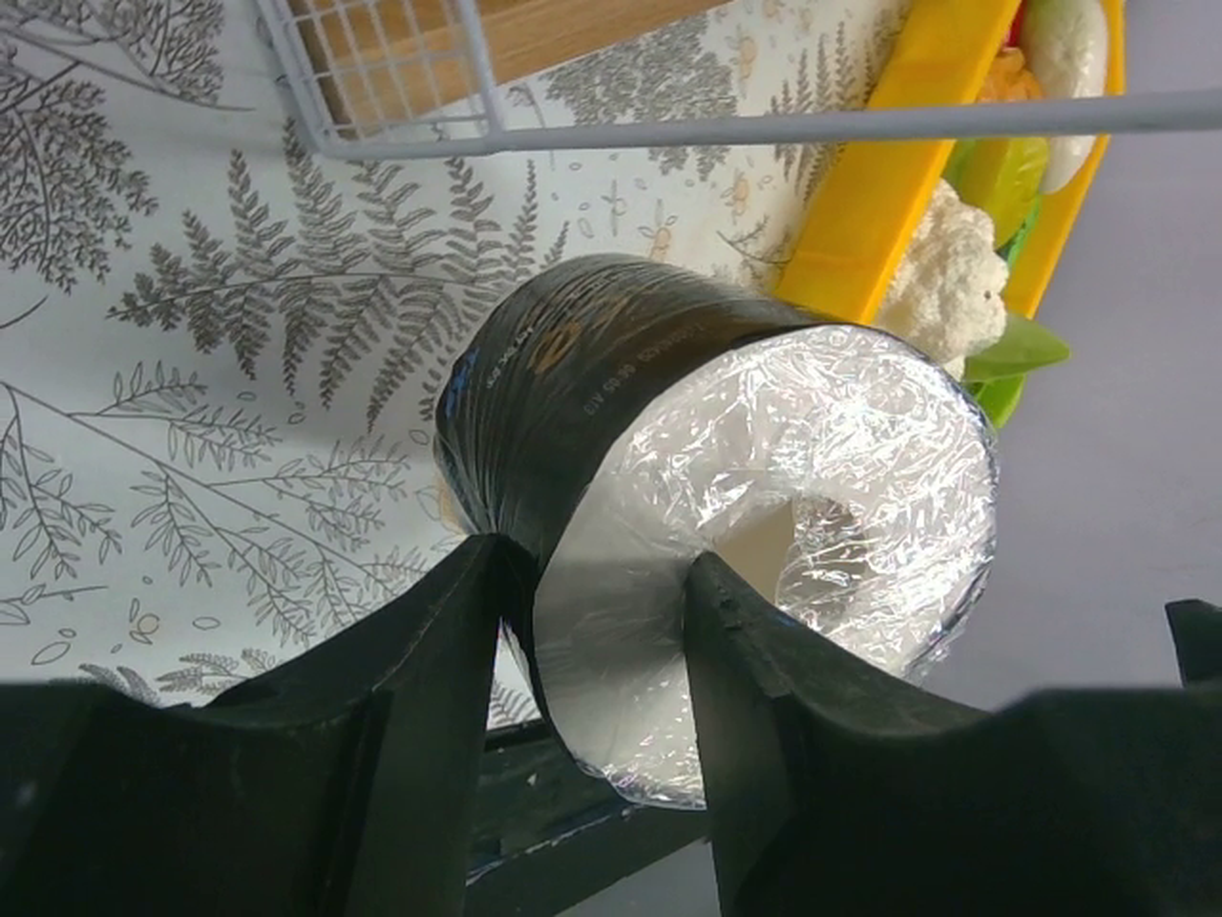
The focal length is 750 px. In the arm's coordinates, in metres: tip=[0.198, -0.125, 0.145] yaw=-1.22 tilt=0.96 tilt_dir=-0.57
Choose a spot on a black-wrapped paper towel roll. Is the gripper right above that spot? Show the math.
Black-wrapped paper towel roll: at (642, 415)
Where the gripper would land: (284, 426)
Offset right in the picture ≈ -0.011 m (measured parallel to the ground, though from here the point appears right of the landing spot)
Offset up in the picture ≈ 0.035 m
Picture right, in the arm's axes = (cos(yaw), sin(yaw)) = (cos(-1.22), sin(-1.22)) = (0.344, -0.939)
Picture up, in the arm's axes = (-sin(yaw), cos(yaw)) = (0.939, 0.344)
Move = offset right × picture right + offset up × picture up = -0.011 × (0.344, -0.939) + 0.035 × (0.939, 0.344) = (0.029, 0.022) m
New position = tip + move = (0.198, -0.125) + (0.029, 0.022) = (0.227, -0.103) m
Length of the move = √(0.029² + 0.022²) = 0.036 m
Lined up (within 0.02 m)? 0.036 ≥ 0.02, so no
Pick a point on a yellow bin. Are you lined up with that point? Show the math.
Yellow bin: at (875, 191)
Where the gripper would land: (284, 426)
Offset right in the picture ≈ 0.296 m
Offset up in the picture ≈ 0.067 m
Picture right, in the arm's axes = (cos(yaw), sin(yaw)) = (cos(-1.22), sin(-1.22)) = (0.344, -0.939)
Picture up, in the arm's axes = (-sin(yaw), cos(yaw)) = (0.939, 0.344)
Move = offset right × picture right + offset up × picture up = 0.296 × (0.344, -0.939) + 0.067 × (0.939, 0.344) = (0.165, -0.255) m
New position = tip + move = (0.198, -0.125) + (0.165, -0.255) = (0.363, -0.380) m
Length of the move = √(0.165² + (-0.255)²) = 0.304 m
Lined up (within 0.02 m)? 0.304 ≥ 0.02, so no
